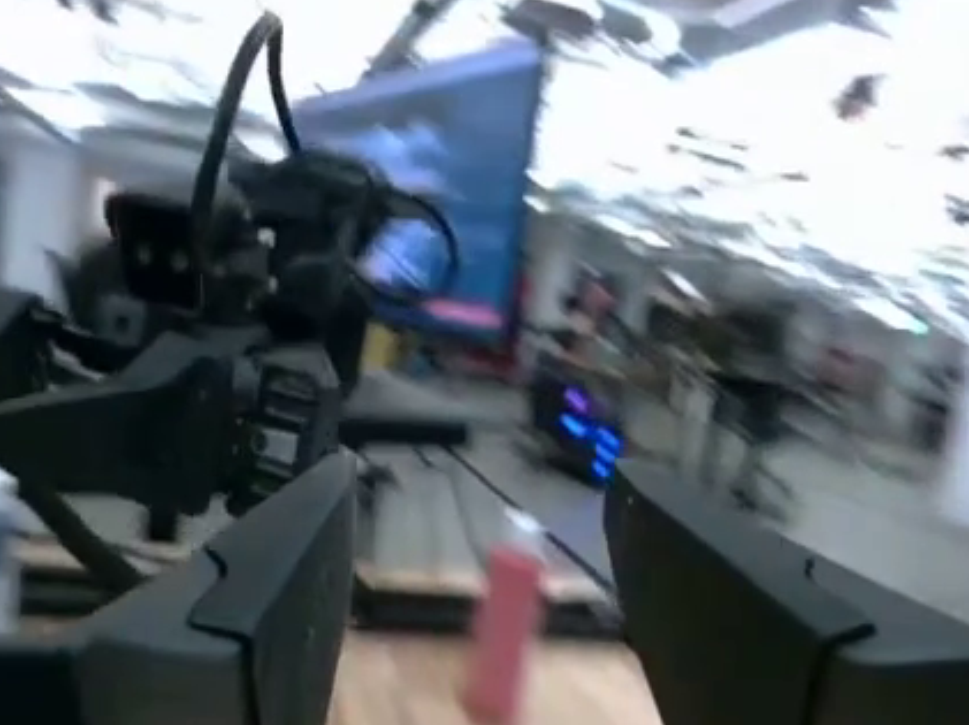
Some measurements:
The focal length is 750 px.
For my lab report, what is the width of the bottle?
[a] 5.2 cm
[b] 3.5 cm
a
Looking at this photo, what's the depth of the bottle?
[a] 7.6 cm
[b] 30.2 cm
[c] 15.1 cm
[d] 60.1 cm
d
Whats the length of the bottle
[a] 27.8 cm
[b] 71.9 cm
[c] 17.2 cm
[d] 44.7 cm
c
